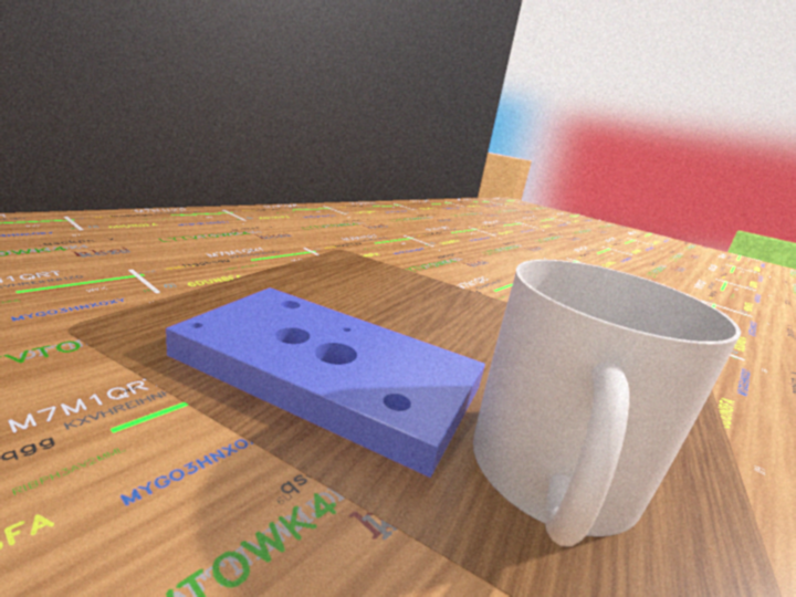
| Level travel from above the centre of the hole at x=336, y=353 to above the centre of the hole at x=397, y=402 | 5 cm |
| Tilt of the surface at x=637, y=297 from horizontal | 90 deg |
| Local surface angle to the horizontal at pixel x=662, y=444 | 89 deg |
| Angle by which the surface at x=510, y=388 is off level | 89 deg |
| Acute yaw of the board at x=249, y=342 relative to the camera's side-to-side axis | 25 deg |
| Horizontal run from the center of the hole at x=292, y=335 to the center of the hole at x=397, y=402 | 8 cm |
